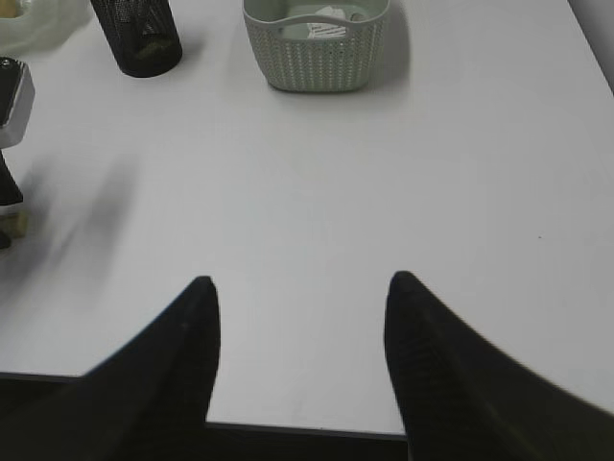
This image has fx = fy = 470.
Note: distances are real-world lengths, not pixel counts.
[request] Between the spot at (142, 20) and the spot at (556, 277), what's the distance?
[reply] approx. 18.8 in
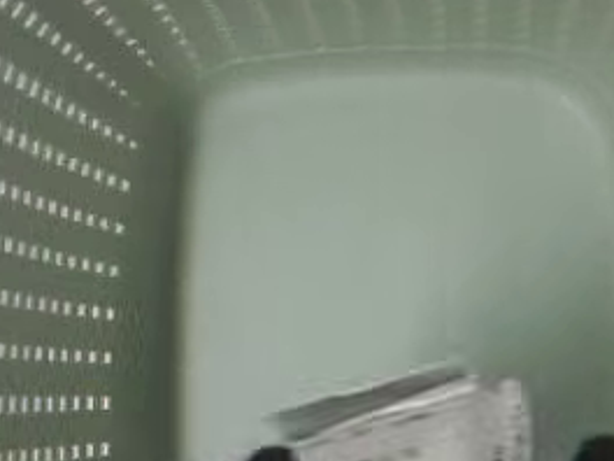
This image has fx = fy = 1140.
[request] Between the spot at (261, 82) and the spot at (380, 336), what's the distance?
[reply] approx. 2.7 in
